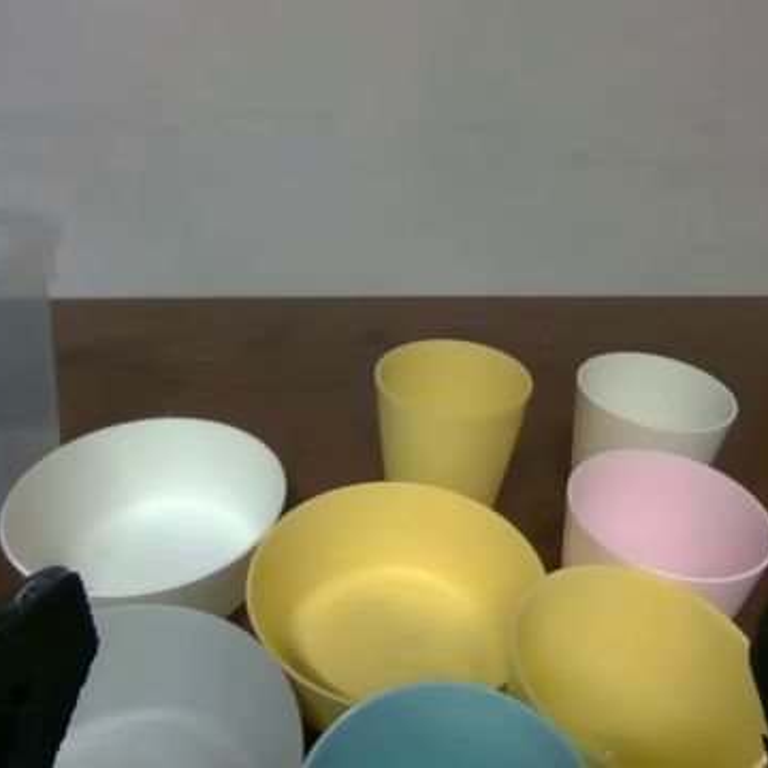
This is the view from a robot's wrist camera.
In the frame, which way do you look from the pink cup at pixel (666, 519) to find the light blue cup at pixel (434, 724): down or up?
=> down
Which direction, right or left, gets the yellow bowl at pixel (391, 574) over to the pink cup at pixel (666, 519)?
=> right
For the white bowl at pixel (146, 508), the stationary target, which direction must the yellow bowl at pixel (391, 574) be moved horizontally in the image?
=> left
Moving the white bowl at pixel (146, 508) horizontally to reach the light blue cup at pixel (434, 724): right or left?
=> right
